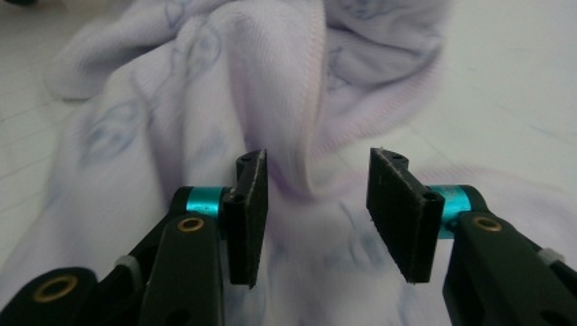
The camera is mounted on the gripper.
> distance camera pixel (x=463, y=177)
15.3 cm
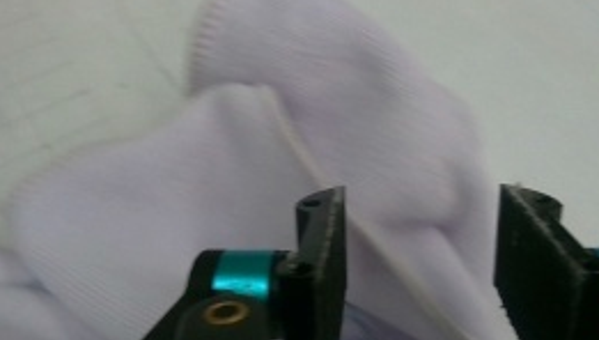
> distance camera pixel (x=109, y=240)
14.2 cm
